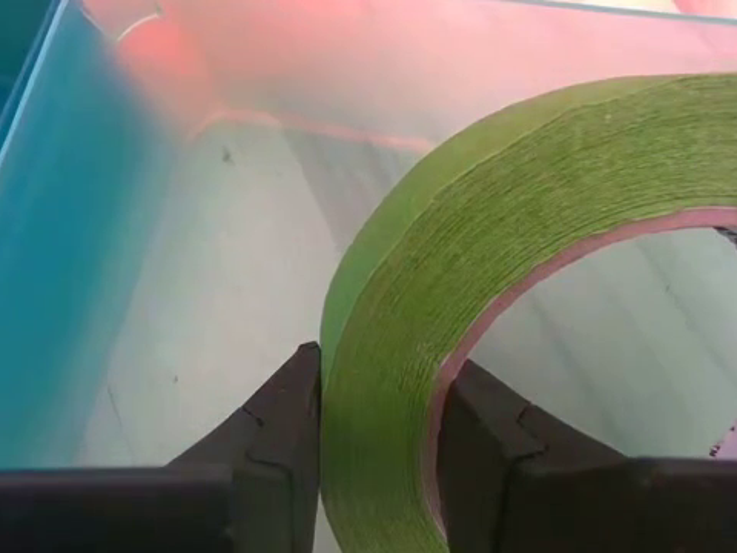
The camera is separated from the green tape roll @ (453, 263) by 9.0 cm.
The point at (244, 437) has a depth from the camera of 6.3 cm.
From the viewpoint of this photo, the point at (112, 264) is 17.5 cm away.
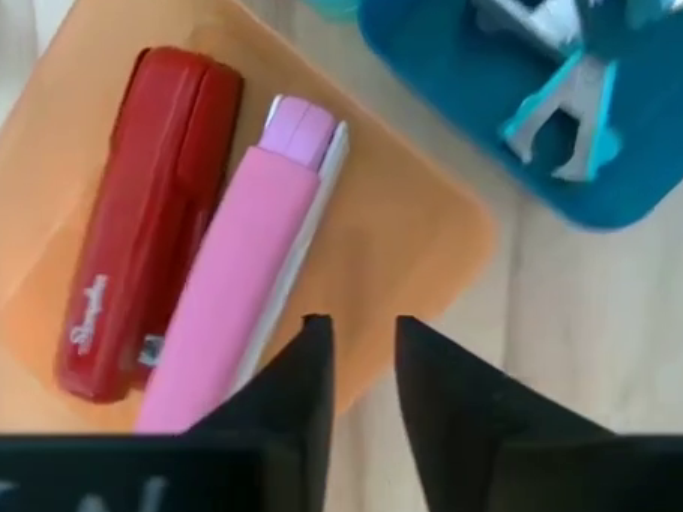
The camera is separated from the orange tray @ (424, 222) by 24.2 cm.
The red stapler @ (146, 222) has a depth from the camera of 20.3 cm.
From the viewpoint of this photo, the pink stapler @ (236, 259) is 19.1 cm away.
